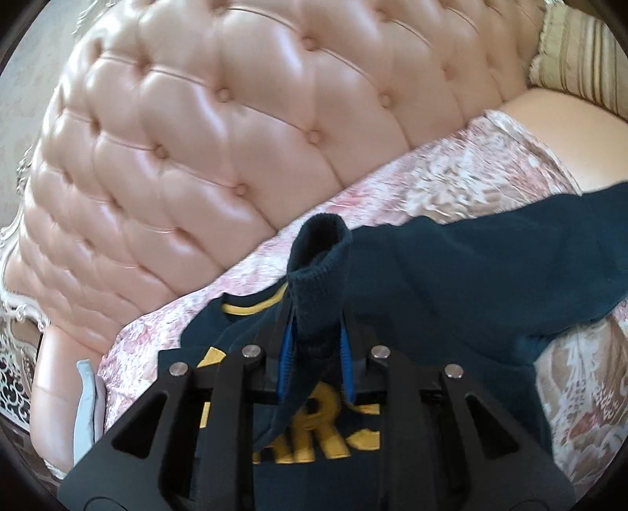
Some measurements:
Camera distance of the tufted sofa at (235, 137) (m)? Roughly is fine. 0.29 m
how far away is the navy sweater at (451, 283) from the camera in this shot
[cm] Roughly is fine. 14 cm
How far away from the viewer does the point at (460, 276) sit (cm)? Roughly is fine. 14 cm
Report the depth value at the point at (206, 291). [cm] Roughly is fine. 41 cm
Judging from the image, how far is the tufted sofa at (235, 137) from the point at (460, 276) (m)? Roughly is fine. 0.31 m
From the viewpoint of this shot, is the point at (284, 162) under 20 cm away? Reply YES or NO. NO
